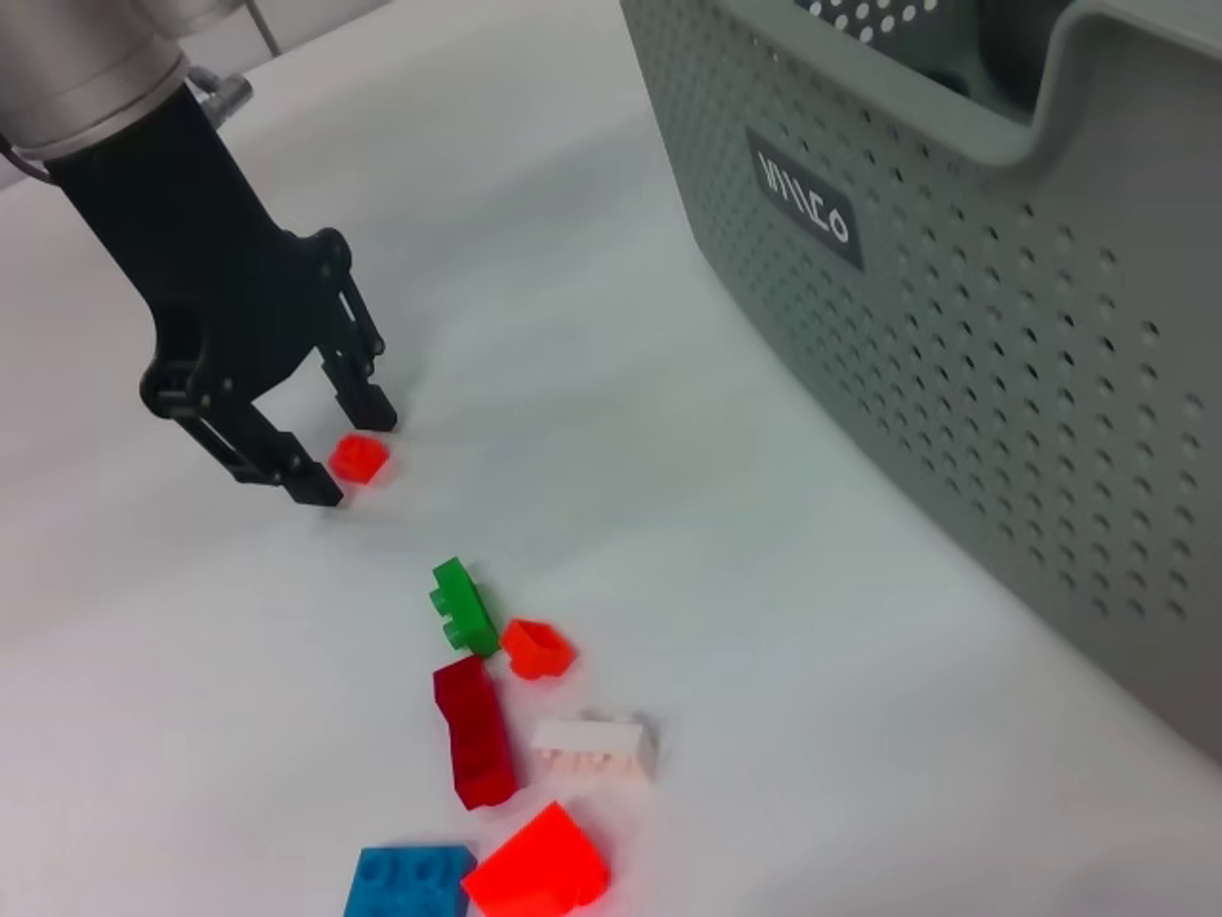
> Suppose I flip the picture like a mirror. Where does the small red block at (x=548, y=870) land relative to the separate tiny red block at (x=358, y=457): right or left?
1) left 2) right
1) left
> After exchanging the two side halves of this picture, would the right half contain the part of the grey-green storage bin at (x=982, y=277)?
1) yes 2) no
2) no
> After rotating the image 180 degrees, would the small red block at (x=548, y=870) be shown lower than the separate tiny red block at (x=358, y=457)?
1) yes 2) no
2) no
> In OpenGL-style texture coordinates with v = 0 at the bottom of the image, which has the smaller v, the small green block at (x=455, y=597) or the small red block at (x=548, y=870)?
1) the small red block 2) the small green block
1) the small red block
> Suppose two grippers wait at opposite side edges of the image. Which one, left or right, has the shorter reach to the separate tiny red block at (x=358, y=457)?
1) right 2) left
2) left
